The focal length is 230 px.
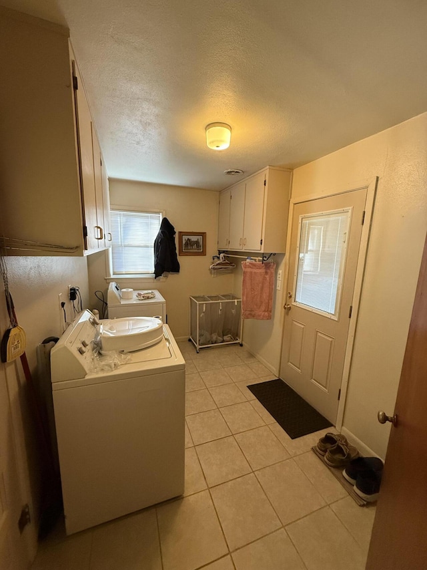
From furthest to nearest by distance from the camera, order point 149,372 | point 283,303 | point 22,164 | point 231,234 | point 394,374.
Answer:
1. point 231,234
2. point 283,303
3. point 394,374
4. point 149,372
5. point 22,164

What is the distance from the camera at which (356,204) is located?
177cm

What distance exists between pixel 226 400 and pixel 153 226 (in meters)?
2.51

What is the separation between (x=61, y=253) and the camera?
3.05 feet

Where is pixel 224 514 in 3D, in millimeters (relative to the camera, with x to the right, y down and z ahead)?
(66, 1369, 1352)

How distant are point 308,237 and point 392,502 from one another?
1.93 m

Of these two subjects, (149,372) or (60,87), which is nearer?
(60,87)

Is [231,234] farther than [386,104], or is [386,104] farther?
[231,234]

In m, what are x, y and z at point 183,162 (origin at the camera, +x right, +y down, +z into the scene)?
(-0.30, -1.25, 2.30)

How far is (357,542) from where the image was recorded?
1239mm

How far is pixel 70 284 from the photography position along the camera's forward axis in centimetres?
198

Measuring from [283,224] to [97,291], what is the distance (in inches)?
102

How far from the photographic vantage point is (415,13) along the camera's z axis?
79 centimetres

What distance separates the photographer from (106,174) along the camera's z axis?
2.42 meters

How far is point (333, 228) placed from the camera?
1.99m

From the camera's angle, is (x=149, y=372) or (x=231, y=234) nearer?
(x=149, y=372)

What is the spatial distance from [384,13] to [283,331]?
7.83 feet

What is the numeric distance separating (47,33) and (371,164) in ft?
6.41

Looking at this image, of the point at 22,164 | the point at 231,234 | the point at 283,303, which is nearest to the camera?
the point at 22,164

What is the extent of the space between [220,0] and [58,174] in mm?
834

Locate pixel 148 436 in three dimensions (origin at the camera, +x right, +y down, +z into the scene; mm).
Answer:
(-366, 847, 1270)

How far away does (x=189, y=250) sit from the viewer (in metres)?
3.52

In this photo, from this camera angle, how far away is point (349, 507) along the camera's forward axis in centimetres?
141
